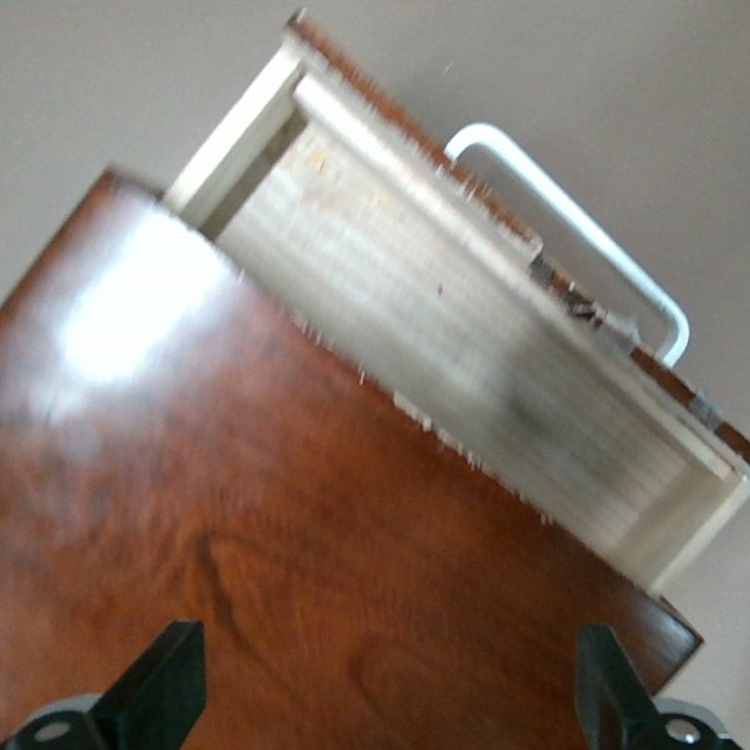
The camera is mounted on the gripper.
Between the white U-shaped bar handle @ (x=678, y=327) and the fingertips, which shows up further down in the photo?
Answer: the fingertips
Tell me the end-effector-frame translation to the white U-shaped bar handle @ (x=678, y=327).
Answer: right: 8.1 inches, up: 3.5 inches, forward: 13.6 inches
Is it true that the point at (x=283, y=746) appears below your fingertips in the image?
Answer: yes
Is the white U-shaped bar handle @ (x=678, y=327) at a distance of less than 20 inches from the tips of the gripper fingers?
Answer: yes
